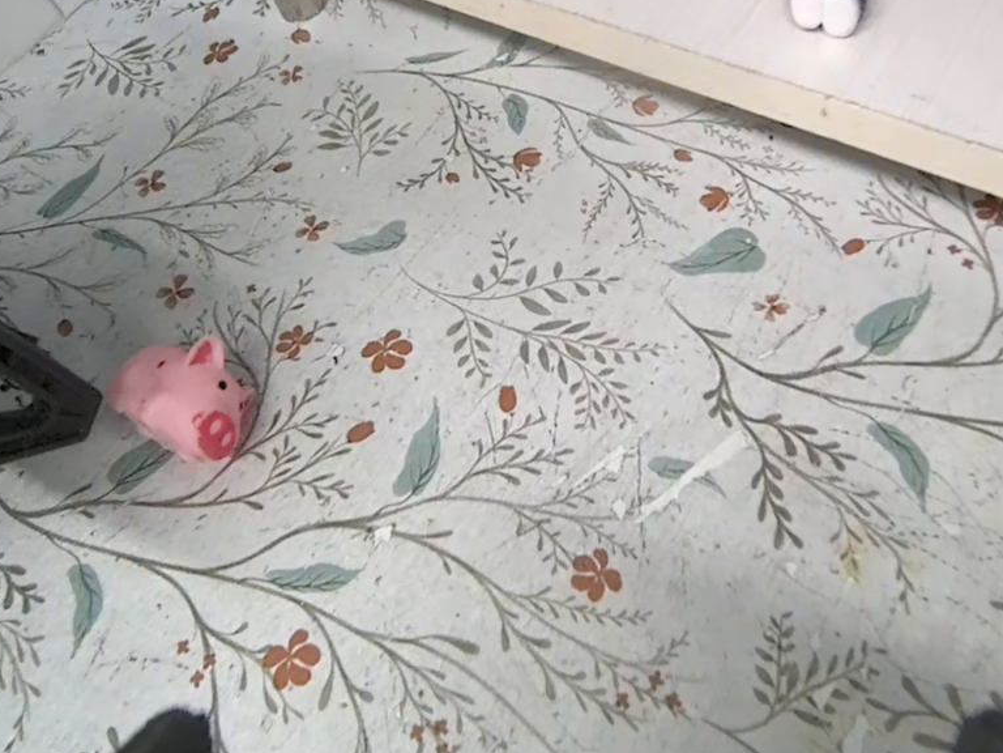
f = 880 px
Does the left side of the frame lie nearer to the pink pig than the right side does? yes
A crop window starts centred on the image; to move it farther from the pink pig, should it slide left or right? right
